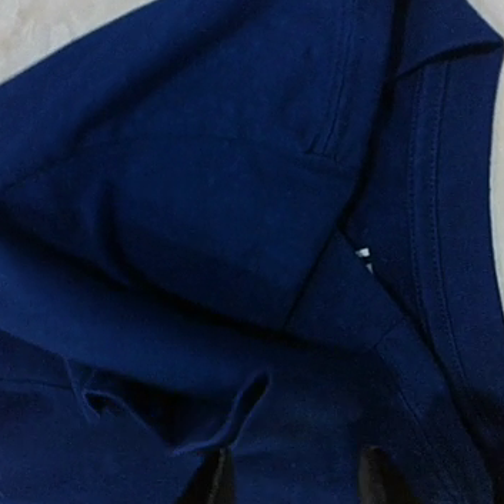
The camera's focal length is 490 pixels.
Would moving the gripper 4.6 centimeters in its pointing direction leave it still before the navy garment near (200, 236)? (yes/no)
yes
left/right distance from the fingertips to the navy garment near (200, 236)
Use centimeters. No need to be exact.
Something like 3 centimeters left.
